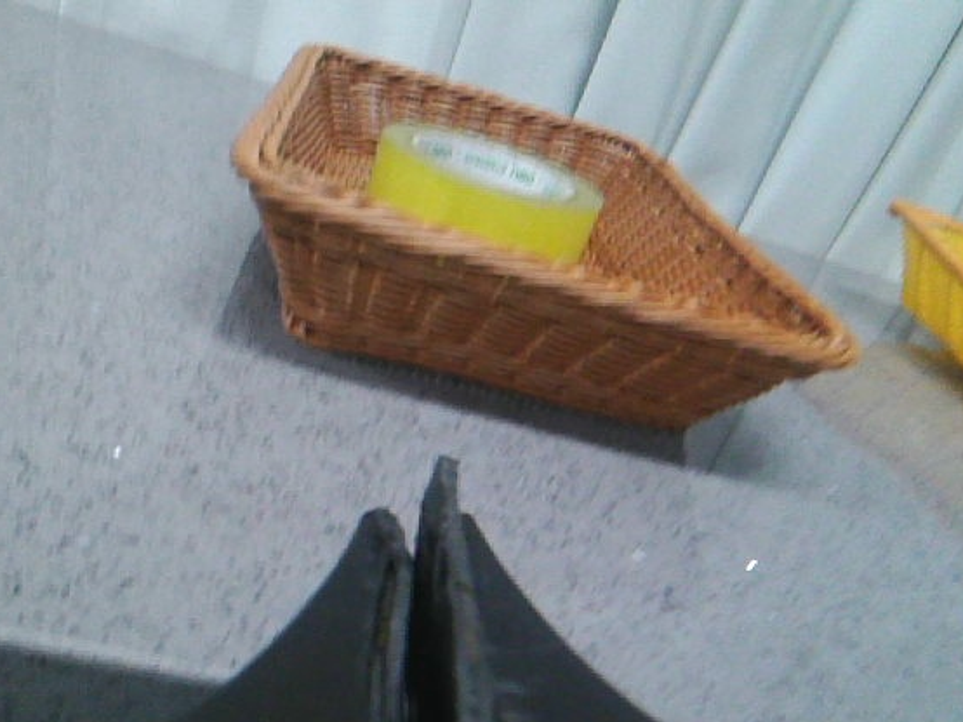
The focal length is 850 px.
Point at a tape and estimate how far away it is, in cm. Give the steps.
Pixel: (464, 181)
Endpoints: (376, 155), (594, 222)
Size in the image = √((594 − 376)² + (222 − 155)²) = 228 px
Actual size ≈ 10.5 cm
Distance = focal length × actual size ÷ size in the image = 850 × 10.5 ÷ 228 = 39.1 cm
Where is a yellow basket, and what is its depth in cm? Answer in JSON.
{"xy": [951, 277], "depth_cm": 57.1}
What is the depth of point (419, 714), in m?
0.09
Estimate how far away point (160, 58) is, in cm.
68.8
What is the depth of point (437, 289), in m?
0.29
